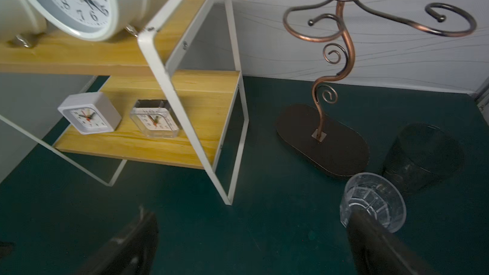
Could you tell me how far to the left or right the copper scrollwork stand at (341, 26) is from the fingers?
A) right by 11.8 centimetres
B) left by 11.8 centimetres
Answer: A)
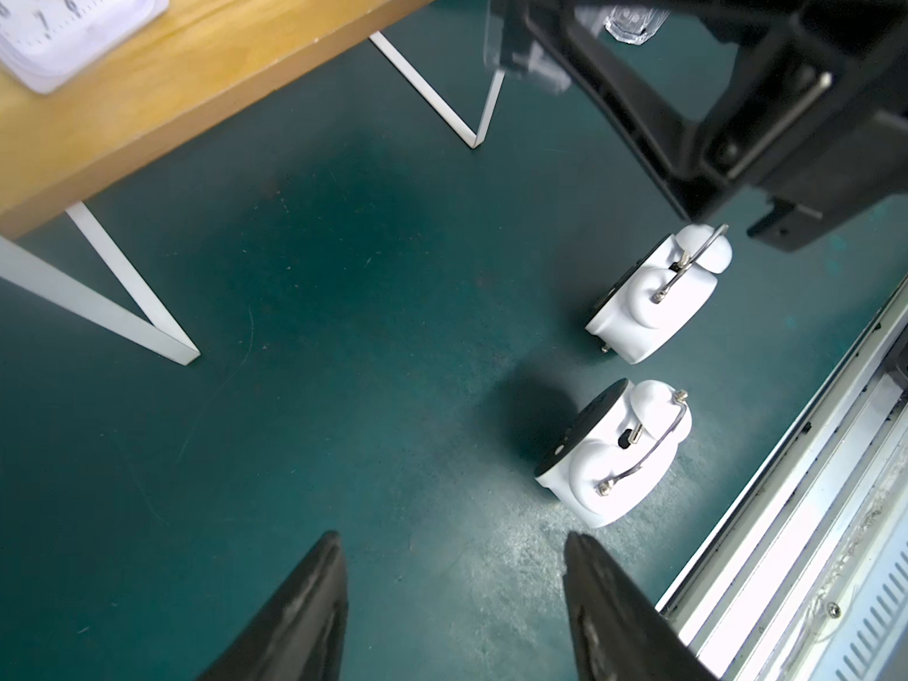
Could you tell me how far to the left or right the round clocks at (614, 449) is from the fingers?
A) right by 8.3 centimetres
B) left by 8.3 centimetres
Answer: A)
